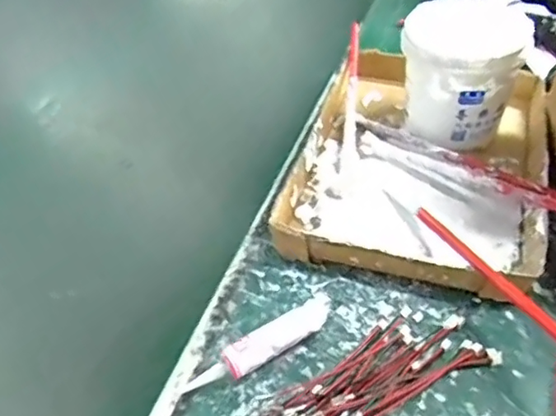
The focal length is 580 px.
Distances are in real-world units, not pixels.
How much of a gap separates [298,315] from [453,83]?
273mm

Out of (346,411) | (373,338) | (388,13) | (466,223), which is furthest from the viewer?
(388,13)

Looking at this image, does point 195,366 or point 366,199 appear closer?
point 195,366

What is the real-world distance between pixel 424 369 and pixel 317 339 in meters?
0.089

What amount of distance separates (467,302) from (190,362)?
23.8 centimetres

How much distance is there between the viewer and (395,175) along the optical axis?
60.5cm

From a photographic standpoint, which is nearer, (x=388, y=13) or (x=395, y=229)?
(x=395, y=229)

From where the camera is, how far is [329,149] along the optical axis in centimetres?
64.7

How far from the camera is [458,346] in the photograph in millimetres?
465

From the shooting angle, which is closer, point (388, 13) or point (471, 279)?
point (471, 279)

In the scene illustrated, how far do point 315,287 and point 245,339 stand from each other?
83mm

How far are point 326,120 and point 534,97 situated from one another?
0.816 feet

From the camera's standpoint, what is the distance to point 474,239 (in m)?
0.537

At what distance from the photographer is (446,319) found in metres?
0.475

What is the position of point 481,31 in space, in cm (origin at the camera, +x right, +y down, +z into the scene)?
(20.0, -17.4, 56.1)

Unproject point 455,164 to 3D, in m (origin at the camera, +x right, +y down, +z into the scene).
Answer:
(0.179, -0.044, 0.578)

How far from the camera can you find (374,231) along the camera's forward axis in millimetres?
568

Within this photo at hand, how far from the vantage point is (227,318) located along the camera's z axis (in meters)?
0.503

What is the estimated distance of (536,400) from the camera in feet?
1.402

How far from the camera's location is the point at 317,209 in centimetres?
58.2

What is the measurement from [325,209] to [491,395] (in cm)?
23.8

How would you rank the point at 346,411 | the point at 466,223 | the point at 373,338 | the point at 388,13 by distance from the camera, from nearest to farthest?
the point at 346,411 → the point at 373,338 → the point at 466,223 → the point at 388,13

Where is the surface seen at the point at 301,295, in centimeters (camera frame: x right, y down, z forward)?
(2.0, 7.7, 50.8)
